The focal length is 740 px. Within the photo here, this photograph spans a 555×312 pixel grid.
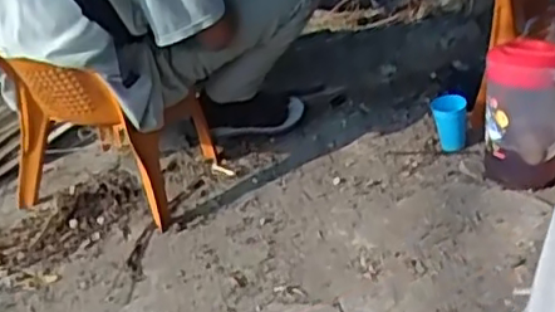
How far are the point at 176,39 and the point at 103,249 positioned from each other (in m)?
0.440

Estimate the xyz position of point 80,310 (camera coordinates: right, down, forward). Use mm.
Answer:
(-350, 274, 1330)

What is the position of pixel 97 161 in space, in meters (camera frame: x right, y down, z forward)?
(-0.435, 0.014, 1.796)

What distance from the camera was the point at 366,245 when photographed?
139.3 centimetres

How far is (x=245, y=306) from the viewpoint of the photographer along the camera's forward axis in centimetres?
127.5

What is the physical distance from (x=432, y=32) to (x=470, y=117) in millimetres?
450

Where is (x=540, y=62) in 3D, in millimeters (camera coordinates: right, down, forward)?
(518, -184, 1445)

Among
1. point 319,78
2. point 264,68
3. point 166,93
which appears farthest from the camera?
point 319,78

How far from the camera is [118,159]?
69.74 inches

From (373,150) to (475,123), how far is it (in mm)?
240

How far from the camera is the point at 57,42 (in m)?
1.312

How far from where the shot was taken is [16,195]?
172.0 centimetres

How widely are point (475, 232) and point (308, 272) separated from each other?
328 mm

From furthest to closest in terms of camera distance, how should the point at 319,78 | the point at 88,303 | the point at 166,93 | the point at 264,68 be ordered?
the point at 319,78
the point at 264,68
the point at 166,93
the point at 88,303

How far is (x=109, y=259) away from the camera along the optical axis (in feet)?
4.734

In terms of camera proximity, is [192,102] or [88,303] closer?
[88,303]

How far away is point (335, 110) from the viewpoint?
1.873 metres

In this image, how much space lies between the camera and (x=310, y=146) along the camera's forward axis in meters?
1.772

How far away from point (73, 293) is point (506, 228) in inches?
32.09

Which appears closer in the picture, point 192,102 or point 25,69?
point 25,69

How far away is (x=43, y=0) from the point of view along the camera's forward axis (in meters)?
1.273

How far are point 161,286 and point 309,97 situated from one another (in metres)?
0.705
